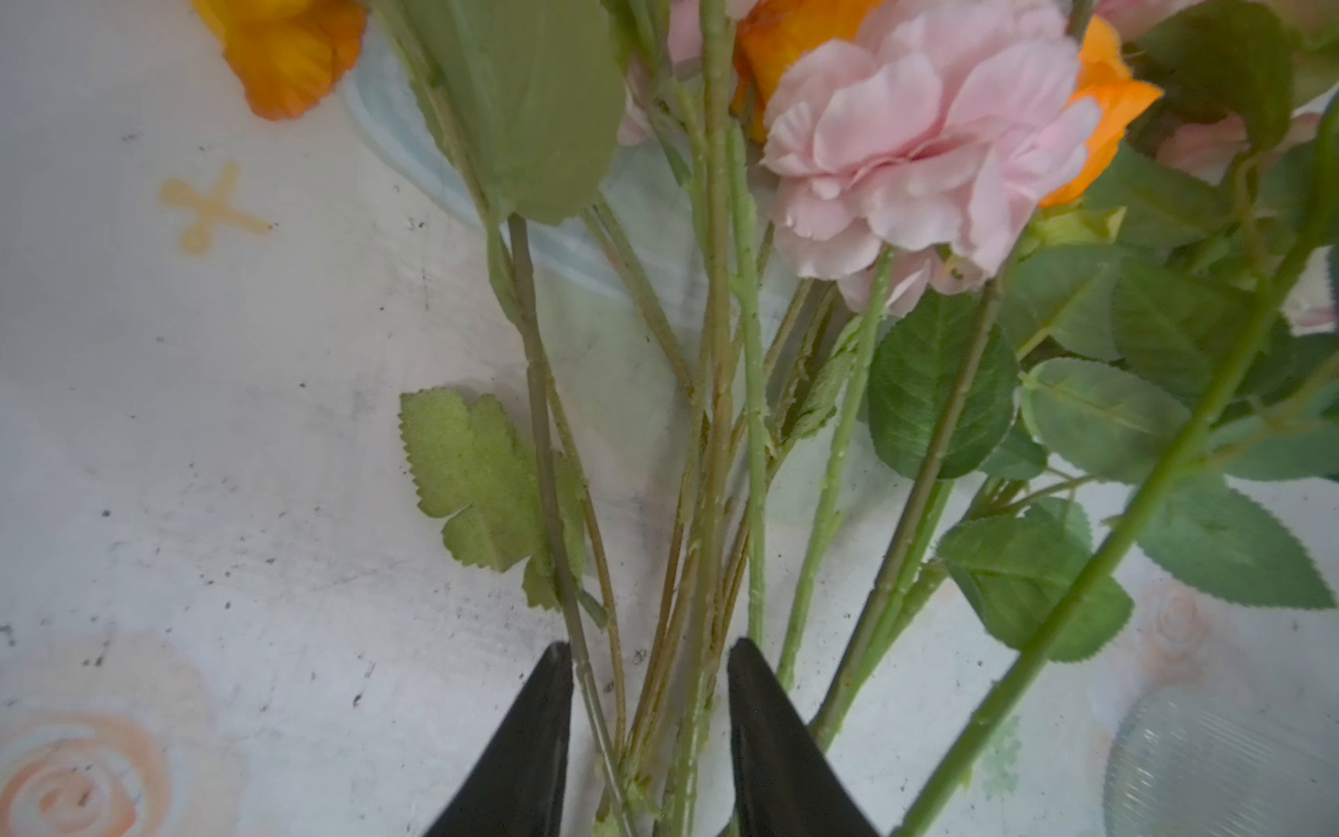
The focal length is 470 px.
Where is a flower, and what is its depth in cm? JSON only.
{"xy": [290, 42], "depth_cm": 11.6}
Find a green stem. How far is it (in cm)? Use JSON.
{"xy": [825, 518], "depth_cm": 15.9}
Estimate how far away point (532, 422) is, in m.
0.137
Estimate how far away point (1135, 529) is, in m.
0.120
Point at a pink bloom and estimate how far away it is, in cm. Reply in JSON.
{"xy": [927, 129], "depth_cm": 9.9}
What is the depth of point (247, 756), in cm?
11.7
